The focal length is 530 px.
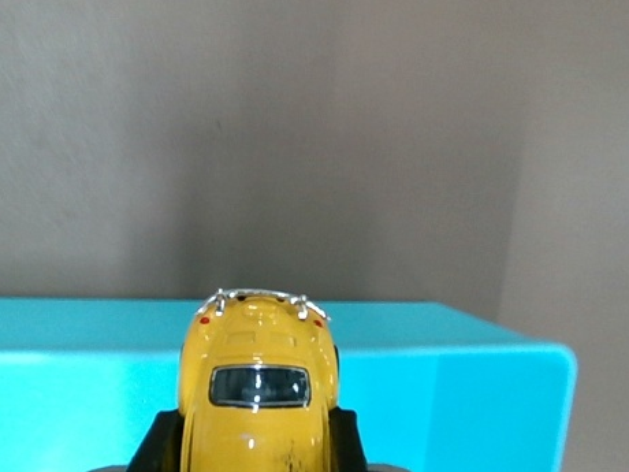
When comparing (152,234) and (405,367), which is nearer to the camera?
(152,234)

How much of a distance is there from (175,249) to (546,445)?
0.209 metres

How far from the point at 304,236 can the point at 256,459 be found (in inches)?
7.23

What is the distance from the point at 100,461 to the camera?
287 millimetres

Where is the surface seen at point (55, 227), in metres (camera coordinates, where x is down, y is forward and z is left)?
(-0.004, 0.263, 0.132)

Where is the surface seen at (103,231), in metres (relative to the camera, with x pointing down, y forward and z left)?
(-0.002, 0.270, 0.110)

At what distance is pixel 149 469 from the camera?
125 mm

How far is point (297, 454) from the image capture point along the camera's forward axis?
0.130 m

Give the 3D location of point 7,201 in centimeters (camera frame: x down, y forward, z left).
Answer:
(-1.7, 25.4, 15.2)

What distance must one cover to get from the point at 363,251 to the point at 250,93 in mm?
110

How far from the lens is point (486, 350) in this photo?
221 millimetres

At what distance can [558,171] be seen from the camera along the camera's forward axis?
345mm

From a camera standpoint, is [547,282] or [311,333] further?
[547,282]

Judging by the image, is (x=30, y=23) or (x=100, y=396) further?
(x=100, y=396)

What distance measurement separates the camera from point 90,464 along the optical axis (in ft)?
0.938

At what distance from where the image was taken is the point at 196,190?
28.0 cm

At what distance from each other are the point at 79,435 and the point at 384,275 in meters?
0.194

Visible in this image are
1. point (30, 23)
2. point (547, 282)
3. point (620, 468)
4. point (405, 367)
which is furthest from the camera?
point (620, 468)

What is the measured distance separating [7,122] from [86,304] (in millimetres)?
97

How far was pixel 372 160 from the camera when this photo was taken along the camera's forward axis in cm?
30.7

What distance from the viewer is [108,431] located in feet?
0.938

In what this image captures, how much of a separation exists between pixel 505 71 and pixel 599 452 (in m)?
0.284

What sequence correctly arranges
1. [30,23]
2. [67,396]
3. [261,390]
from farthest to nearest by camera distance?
[67,396], [30,23], [261,390]
